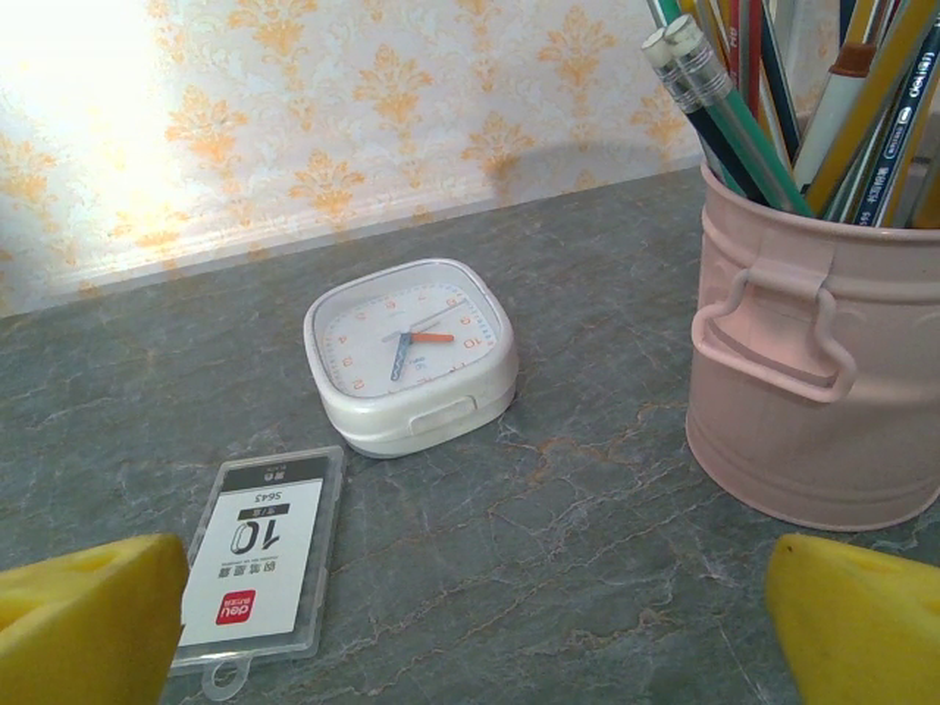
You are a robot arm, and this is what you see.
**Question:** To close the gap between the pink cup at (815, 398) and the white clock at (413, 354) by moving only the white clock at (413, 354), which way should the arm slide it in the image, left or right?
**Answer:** Right.

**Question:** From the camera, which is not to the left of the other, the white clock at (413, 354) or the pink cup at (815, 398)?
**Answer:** The pink cup.

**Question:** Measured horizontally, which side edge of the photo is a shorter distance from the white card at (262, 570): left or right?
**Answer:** Left.

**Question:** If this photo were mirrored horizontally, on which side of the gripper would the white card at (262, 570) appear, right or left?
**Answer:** Right.

